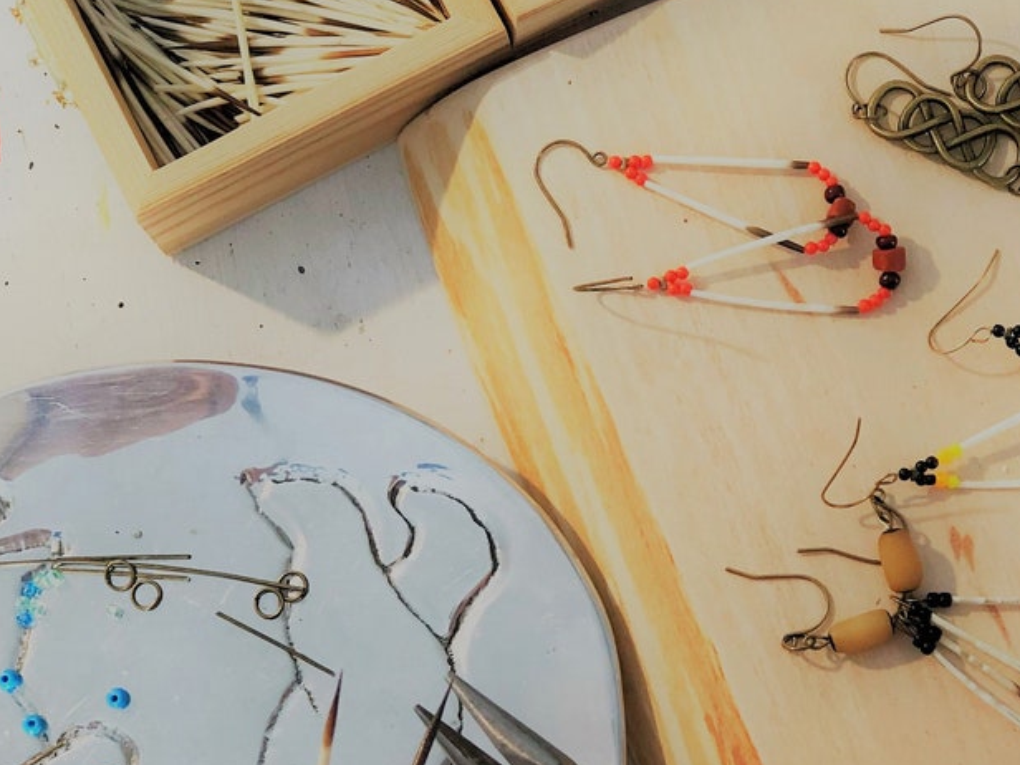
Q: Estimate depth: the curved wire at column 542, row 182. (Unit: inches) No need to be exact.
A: The curved wire at column 542, row 182 sits about 15 in away.
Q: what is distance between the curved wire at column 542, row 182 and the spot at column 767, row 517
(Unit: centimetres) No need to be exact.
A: About 8 cm apart.
